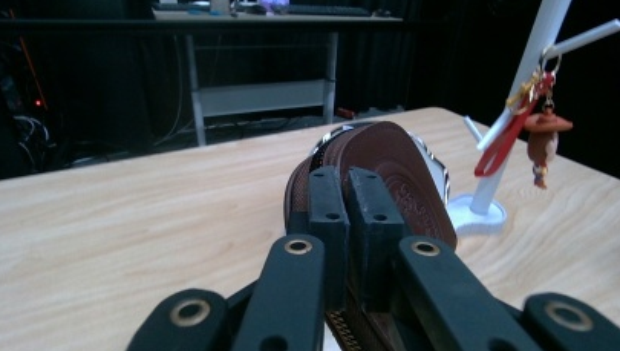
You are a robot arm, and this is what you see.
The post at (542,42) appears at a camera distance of 28.7 cm.
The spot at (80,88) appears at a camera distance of 151.5 cm.
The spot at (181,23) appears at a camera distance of 109.0 cm.
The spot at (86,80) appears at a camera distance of 148.1 cm.
